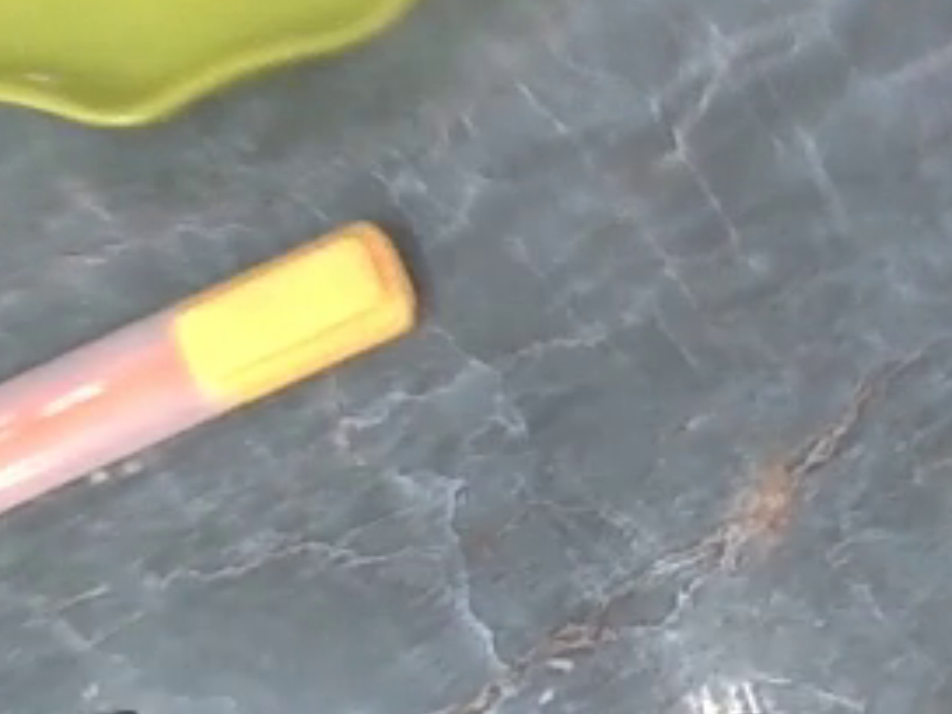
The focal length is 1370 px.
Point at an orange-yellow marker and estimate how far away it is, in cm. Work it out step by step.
Location: (327, 302)
Opposite edges: (109, 337), (156, 442)
Span in the image = √((156 − 109)² + (442 − 337)²) = 115 px
Physical span ≈ 2.2 cm
Depth = focal length × physical span ÷ span in the image = 1370 × 2.2 ÷ 115 = 26.2 cm
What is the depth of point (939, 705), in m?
0.269
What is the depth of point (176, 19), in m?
0.268
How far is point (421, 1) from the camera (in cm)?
27.5
